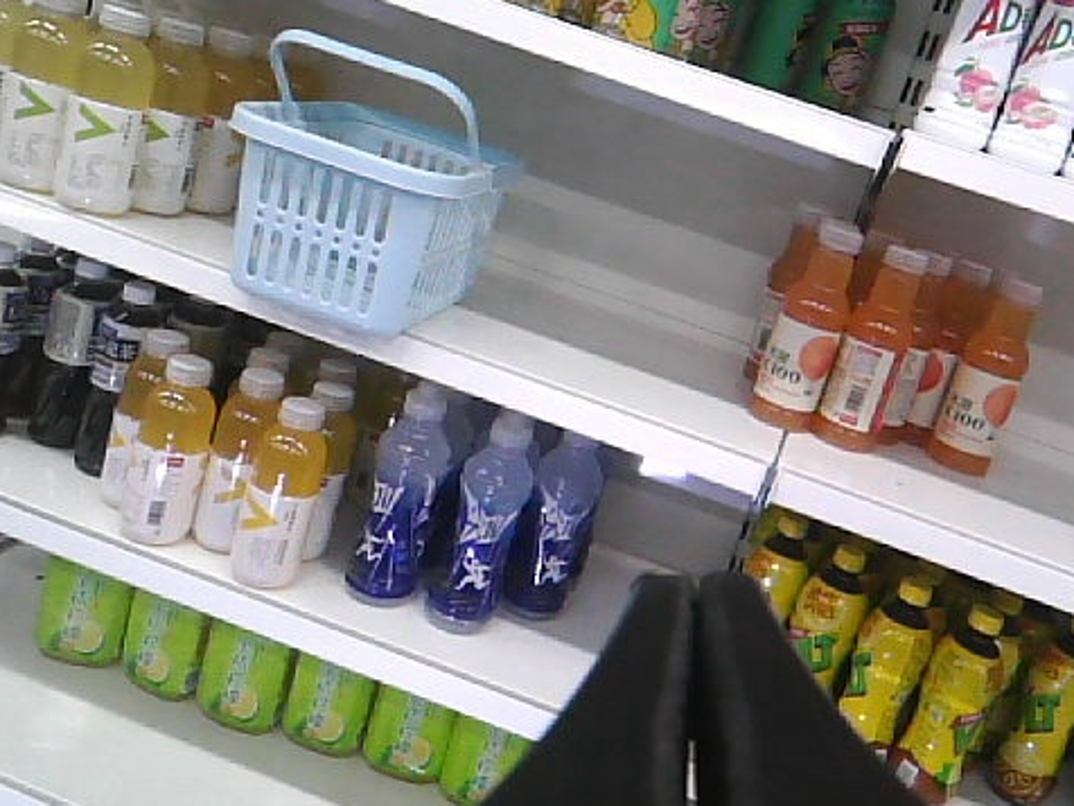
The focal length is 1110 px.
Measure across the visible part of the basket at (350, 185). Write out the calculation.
Real span ≈ 24.0 cm
Endpoints: (247, 145), (489, 240)
Span in the image = sqrt((489 - 247)^2 + (240 - 145)^2) = 260 px
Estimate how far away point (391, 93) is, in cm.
128.7
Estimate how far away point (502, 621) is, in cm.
114.9
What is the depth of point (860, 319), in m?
1.032
